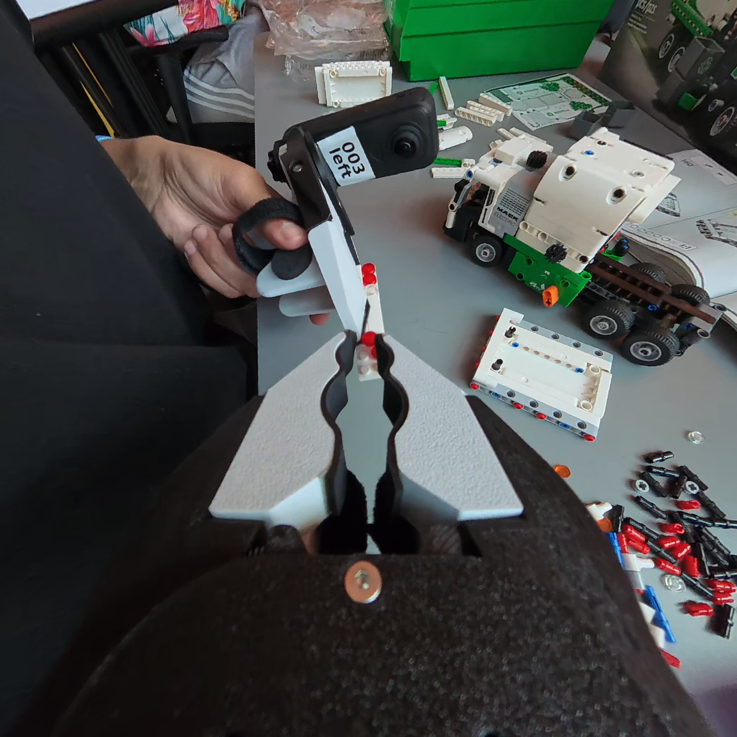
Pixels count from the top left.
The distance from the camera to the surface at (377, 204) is 13.1 in.
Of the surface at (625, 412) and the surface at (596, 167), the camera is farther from the surface at (625, 412).
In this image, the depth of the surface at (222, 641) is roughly 1.7 in.
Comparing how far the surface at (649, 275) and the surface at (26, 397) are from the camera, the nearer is the surface at (26, 397).
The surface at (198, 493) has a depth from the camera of 2.6 in.
